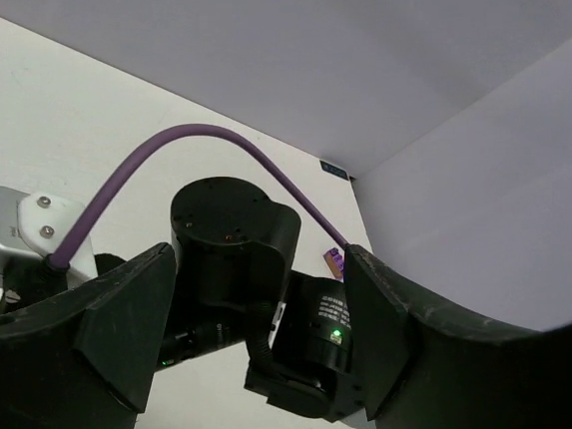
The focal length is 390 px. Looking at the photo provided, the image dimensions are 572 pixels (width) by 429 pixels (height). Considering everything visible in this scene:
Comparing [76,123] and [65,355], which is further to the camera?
[76,123]

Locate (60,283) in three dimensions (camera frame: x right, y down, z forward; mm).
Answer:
(-99, 30, 168)

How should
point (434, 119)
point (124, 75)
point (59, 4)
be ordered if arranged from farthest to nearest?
point (434, 119)
point (124, 75)
point (59, 4)

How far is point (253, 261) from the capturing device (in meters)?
0.204

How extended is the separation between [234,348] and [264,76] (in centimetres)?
49.1

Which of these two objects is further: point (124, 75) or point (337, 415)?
point (124, 75)

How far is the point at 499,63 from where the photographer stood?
32.59 inches

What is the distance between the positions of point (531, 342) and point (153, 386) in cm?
49.6

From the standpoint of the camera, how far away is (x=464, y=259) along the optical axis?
865 millimetres

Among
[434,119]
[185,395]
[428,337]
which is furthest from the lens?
[434,119]

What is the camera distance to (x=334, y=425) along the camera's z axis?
0.627 metres

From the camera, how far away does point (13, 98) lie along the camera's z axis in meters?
0.507

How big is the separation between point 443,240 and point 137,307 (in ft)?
2.937

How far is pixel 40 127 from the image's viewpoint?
0.514 m

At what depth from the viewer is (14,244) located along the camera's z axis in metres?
0.155

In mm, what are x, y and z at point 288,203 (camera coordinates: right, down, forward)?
(6, -24, 823)

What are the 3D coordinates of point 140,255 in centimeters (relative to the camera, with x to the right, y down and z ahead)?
(-4.8, 1.4, 12.6)

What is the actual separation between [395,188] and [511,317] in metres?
0.399

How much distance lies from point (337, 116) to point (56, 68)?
55.5cm

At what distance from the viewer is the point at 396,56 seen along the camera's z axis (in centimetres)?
76.1

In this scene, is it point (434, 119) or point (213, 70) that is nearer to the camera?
point (213, 70)

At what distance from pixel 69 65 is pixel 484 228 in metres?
0.849

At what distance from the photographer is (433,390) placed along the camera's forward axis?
67 mm
